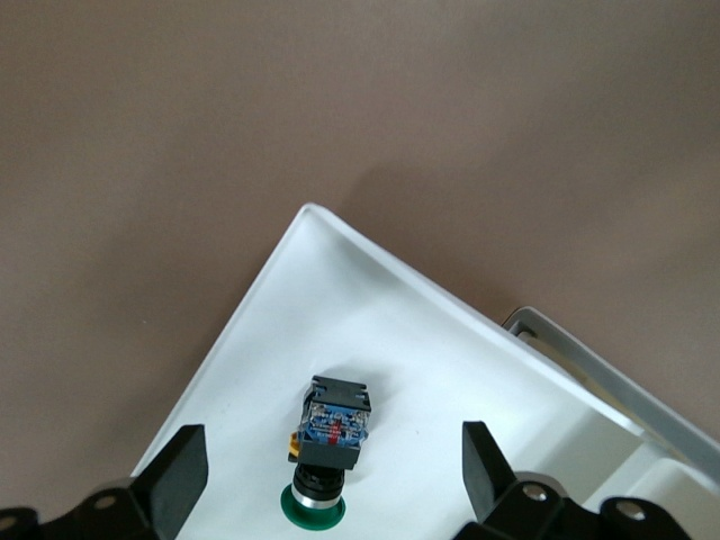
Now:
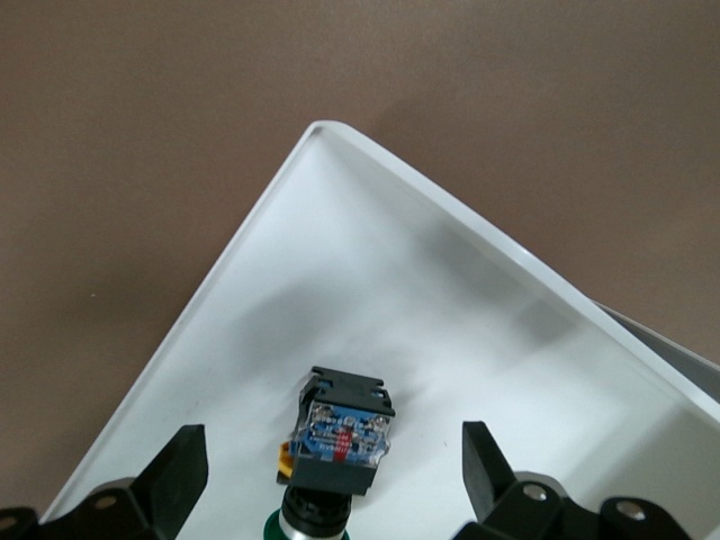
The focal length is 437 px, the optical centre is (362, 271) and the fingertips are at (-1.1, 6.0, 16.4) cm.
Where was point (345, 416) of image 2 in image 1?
[335, 412]
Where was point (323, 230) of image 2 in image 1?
[316, 278]
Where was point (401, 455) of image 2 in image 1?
[383, 440]
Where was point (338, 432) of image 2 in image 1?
[330, 424]
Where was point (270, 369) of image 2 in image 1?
[280, 379]
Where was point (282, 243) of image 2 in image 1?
[286, 289]
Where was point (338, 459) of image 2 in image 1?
[331, 443]
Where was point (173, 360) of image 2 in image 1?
[211, 375]
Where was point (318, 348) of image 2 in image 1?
[317, 362]
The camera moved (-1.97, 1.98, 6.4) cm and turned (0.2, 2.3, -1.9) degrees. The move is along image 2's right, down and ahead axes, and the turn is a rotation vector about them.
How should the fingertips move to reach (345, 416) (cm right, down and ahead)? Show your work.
Match in image 1: (335, 412)
Lens distortion: small
Without the rotation = (335, 412) rotated by (-0.2, -2.3, 1.9) degrees = (313, 413)
Disparity in x = 313 - 345 = -32 px
Pixels from centre = 313 - 362 = -49 px
Depth = (focal length · move right - pixels from centre · move ahead) / disparity = (437 · (-1.97) - (-49) · 6.4) / (-32) = (-860.89 - (-313.6)) / (-32) = -547.29 / (-32) = 17.1 cm
Right of the camera = (x - centre x) · depth / focal length = (345 - 362) · 17.1 / 437 = -0.7 cm
Down from the camera = (y - centre y) · depth / focal length = (416 - 271) · 17.1 / 437 = 5.7 cm
Offset = (right, down, depth) - fingertips = (-0.7, 5.7, 17.1) - (-1.1, 6.0, 16.4) = (0.4, -0.3, 0.7) cm
Between the fingers? maybe
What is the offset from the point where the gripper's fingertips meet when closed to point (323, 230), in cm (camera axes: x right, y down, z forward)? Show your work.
Match in image 1: (316, 278)
Lens distortion: small
Without the rotation = (316, 278) rotated by (-0.2, -2.3, 1.9) degrees = (298, 278)
Disparity in y = 278 - 230 = 48 px
Pixels from centre = 278 - 271 = 7 px
Depth = (focal length · move down - pixels from centre · move ahead) / disparity = (437 · 1.98 - 7 · 6.4) / 48 = (865.26 - 44.8) / 48 = 820.46 / 48 = 17.1 cm
Right of the camera = (x - centre x) · depth / focal length = (323 - 362) · 17.1 / 437 = -1.5 cm
Down from the camera = (y - centre y) · depth / focal length = (230 - 271) · 17.1 / 437 = -1.6 cm
Offset = (right, down, depth) - fingertips = (-1.5, -1.6, 17.1) - (-1.1, 6.0, 16.4) = (-0.4, -7.6, 0.7) cm
Between the fingers? no
